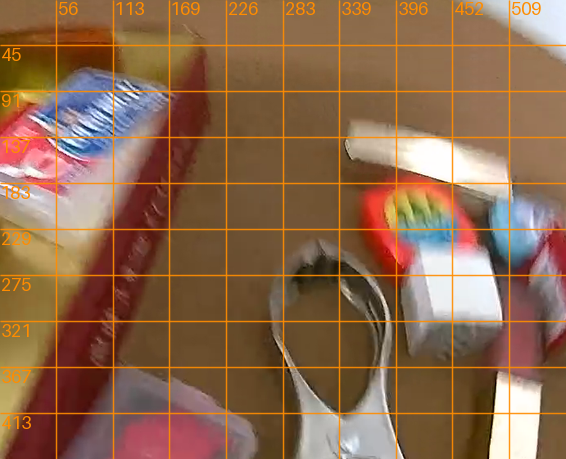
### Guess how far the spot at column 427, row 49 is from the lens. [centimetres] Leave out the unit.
31.8

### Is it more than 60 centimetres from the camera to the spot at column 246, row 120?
No

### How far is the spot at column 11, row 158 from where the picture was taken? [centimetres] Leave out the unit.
19.4

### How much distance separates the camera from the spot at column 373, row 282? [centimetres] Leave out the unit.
18.0

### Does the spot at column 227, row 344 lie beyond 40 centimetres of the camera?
No

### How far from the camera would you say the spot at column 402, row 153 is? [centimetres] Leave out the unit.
21.6

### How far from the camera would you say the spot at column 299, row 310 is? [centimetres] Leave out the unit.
18.2

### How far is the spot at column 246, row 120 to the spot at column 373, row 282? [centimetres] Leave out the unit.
11.7

